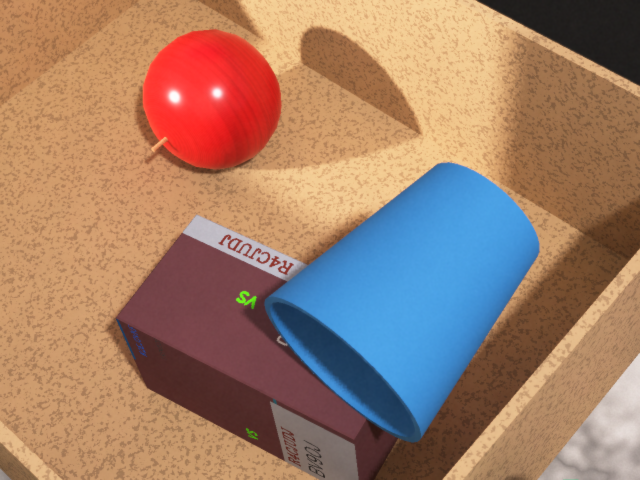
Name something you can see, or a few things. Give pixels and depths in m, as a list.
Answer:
- cup (408, 297): 0.394 m

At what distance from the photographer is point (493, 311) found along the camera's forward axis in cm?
41.7

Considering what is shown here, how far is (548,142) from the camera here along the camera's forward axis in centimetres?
55.0

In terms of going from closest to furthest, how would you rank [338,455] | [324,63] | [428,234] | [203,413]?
[428,234] < [338,455] < [203,413] < [324,63]

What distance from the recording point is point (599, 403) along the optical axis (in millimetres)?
528

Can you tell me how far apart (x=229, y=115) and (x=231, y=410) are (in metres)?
0.161

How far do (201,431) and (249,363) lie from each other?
0.079 metres

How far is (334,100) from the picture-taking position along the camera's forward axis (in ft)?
2.136

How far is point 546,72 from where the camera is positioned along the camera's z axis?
1.688 ft

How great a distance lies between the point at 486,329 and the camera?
419mm

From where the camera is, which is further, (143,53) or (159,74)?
(143,53)

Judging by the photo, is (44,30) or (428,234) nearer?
(428,234)

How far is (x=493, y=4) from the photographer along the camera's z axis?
106.9cm

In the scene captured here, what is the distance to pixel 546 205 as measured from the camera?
1.933ft

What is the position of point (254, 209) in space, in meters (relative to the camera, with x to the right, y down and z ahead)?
(-0.037, -0.017, 0.608)

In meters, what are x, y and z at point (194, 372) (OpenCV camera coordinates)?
(-0.057, 0.060, 0.490)

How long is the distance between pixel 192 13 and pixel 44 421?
11.61 inches

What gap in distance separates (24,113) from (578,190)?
0.338 metres
